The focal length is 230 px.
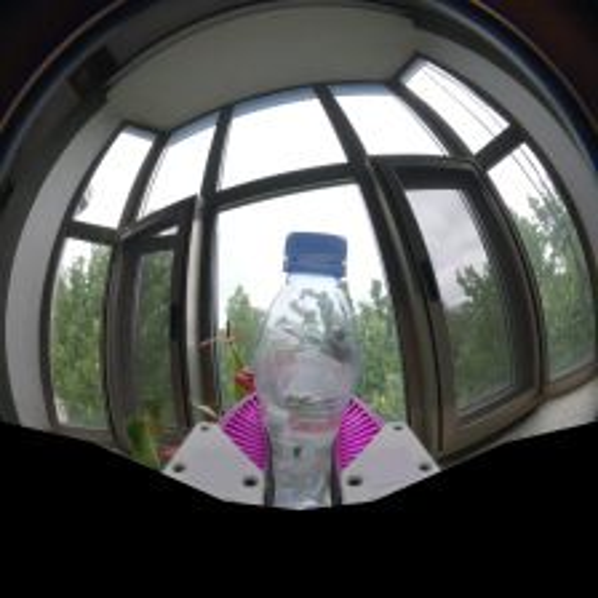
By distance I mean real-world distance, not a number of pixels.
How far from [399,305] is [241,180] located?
896 mm

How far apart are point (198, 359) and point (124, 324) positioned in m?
0.502

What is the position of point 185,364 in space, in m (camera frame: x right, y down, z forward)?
(-0.369, 0.214, 0.672)

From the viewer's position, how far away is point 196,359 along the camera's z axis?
72.1cm

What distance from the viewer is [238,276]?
83.8 cm

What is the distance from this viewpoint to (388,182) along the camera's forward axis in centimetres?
70.4

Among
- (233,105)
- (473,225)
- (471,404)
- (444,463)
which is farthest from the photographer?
(233,105)

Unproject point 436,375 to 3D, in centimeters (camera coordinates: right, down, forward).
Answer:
(38.6, 21.7, 55.0)

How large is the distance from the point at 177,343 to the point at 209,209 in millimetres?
607

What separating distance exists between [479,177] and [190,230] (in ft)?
4.089

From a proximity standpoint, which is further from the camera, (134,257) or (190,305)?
(134,257)

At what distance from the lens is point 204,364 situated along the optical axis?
742 millimetres

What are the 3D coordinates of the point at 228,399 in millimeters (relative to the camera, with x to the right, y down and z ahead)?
(-246, 349, 729)

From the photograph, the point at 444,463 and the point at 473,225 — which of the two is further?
the point at 473,225

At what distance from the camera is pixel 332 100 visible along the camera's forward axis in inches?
41.62

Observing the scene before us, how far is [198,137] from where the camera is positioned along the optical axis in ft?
4.056

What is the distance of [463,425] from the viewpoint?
49.1 centimetres

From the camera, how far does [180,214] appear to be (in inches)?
33.65

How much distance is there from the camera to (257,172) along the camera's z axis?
998mm

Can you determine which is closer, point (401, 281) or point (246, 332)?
point (401, 281)

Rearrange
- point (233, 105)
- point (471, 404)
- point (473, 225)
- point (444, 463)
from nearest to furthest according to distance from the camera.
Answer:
1. point (444, 463)
2. point (471, 404)
3. point (473, 225)
4. point (233, 105)

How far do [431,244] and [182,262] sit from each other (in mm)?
898

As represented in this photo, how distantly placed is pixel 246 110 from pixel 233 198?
3.115 ft
